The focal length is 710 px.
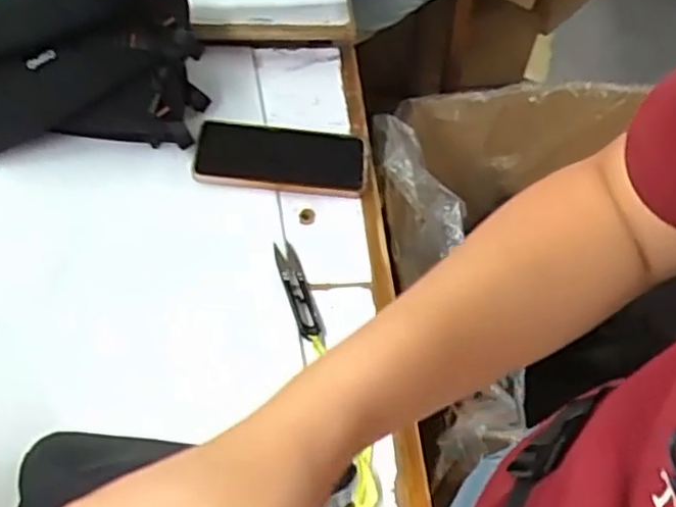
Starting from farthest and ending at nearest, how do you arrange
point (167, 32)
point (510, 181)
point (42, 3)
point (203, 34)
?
point (510, 181), point (203, 34), point (167, 32), point (42, 3)

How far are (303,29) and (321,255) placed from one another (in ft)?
0.955

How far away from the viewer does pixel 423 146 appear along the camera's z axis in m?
1.031

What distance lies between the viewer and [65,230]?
66.6 cm

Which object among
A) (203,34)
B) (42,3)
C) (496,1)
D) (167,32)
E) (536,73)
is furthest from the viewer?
(536,73)

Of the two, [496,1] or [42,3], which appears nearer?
[42,3]

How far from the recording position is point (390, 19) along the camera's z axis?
46.10 inches

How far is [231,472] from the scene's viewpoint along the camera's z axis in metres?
0.216

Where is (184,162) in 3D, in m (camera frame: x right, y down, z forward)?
(-0.149, -0.088, 0.683)

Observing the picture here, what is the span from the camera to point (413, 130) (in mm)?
993

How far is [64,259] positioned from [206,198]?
0.143 m

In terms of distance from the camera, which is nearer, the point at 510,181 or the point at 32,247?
the point at 32,247

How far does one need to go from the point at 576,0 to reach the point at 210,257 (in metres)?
1.345

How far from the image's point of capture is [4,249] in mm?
645

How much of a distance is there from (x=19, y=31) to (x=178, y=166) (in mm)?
184

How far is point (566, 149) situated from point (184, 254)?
28.75 inches

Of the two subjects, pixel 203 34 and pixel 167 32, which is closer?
pixel 167 32

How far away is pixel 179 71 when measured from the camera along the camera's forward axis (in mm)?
710

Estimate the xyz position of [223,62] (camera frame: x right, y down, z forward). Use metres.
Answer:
(-0.124, -0.205, 0.760)

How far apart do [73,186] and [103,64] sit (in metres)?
0.119

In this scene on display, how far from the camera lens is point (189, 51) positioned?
2.277 feet

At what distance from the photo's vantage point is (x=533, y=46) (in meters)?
1.814

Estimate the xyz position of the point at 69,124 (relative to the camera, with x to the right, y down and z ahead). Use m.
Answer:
(-0.264, -0.127, 0.696)
